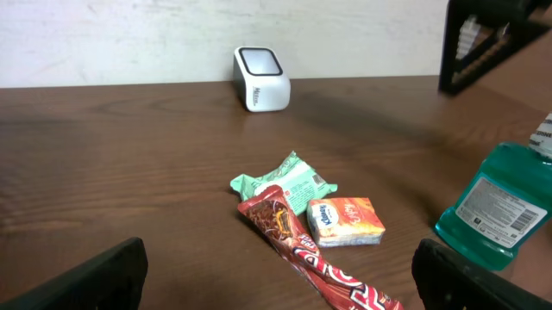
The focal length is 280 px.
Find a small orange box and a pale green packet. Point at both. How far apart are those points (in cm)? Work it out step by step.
Small orange box: pixel (346, 224), depth ~ 29.5 cm
Pale green packet: pixel (304, 185), depth ~ 33.3 cm
Difference across the image ~ 5.5 cm
Depth difference = 33.3 - 29.5 = 3.8 cm
Distance = sqrt(difference across the image**2 + depth difference**2) = sqrt(5.5**2 + 3.8**2) = 6.7 cm
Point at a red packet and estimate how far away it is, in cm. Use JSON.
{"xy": [348, 294], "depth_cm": 24.1}
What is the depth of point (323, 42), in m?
0.68
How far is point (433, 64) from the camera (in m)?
0.89
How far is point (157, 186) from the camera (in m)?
0.34
